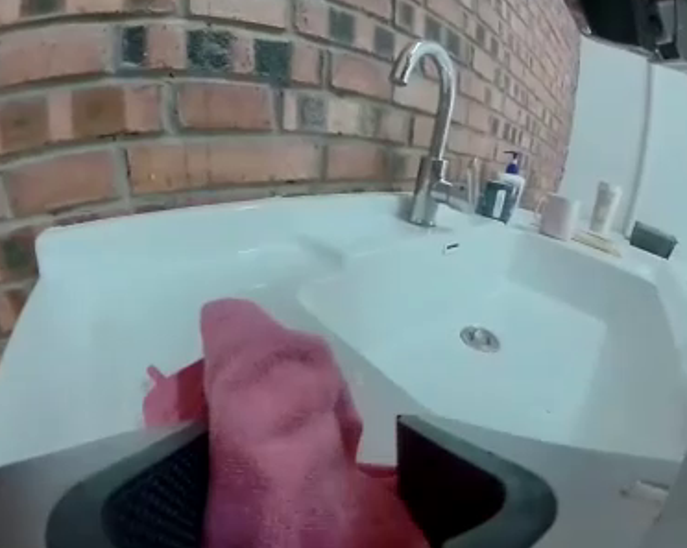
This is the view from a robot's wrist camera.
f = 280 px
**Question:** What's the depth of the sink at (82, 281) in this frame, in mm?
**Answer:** 192 millimetres.

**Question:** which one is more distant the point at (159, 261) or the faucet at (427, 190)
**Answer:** The faucet at (427, 190).

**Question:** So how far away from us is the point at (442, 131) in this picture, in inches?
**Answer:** 15.7 inches.

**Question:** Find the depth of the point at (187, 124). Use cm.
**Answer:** 24.5 centimetres.

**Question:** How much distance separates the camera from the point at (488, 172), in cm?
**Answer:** 69.5 centimetres.

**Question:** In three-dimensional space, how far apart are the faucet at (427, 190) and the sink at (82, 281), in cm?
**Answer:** 46.7 centimetres.

